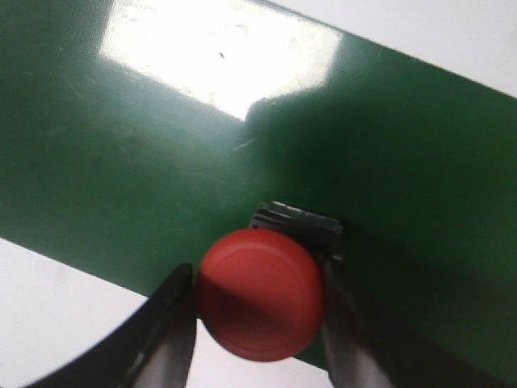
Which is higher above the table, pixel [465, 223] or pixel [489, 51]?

Pixel [465, 223]

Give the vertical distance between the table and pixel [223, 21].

Around 0.064 m

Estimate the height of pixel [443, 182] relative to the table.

Around 0.065 m

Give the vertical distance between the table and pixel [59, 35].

Around 0.064 m

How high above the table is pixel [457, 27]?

Around 0.000 m

